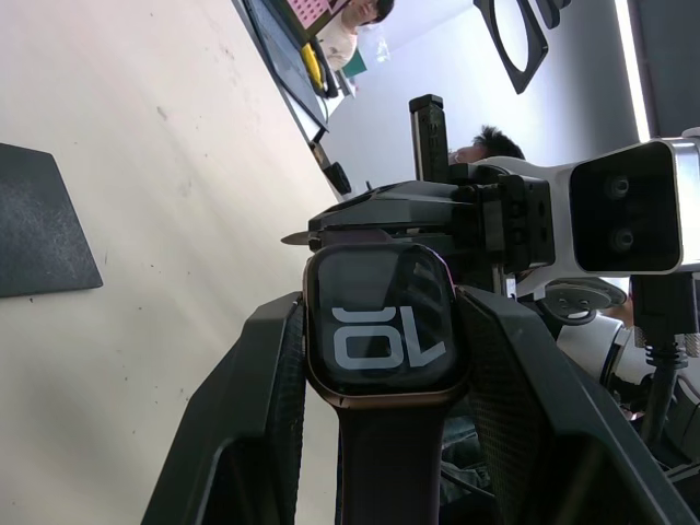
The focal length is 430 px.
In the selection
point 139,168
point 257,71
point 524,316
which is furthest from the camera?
point 257,71

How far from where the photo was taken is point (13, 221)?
0.153 meters

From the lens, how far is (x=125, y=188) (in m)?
0.221

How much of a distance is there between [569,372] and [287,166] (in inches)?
17.49

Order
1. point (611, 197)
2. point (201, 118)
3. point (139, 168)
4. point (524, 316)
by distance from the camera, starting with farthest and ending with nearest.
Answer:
1. point (201, 118)
2. point (139, 168)
3. point (611, 197)
4. point (524, 316)

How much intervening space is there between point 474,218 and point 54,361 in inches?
6.35

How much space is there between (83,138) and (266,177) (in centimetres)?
20.9

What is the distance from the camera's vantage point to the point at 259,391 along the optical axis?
63 millimetres

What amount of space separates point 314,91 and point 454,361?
0.891 metres

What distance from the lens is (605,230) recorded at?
6.01 inches

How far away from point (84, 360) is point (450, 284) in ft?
0.459

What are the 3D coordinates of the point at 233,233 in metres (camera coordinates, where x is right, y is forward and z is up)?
(-0.083, 0.305, 0.021)

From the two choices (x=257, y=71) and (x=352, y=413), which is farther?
(x=257, y=71)

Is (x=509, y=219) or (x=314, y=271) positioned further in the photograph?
(x=509, y=219)

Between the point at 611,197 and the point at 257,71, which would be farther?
the point at 257,71

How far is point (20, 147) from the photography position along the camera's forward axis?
6.67 inches

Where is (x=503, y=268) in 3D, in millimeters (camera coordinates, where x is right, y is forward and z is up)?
(60, 169, -2)

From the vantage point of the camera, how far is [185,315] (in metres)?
0.222

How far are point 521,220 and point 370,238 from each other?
2.96 inches

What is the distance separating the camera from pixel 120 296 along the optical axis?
0.188 metres

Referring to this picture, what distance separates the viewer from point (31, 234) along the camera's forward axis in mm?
157

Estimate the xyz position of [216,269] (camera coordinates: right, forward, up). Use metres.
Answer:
(-0.083, 0.267, -0.004)

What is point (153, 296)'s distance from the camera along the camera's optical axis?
20.7 cm
